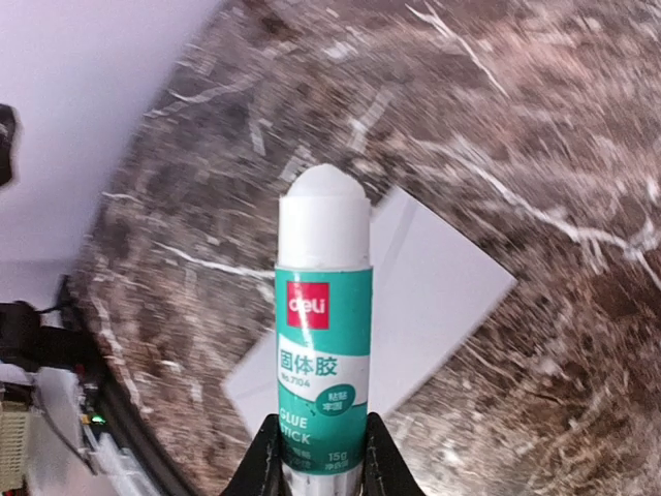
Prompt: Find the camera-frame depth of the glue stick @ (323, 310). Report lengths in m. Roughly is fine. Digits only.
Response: 0.07

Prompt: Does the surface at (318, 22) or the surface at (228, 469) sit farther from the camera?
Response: surface at (318, 22)

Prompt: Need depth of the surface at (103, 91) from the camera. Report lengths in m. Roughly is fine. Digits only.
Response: 0.51

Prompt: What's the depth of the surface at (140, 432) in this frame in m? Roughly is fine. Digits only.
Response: 0.33

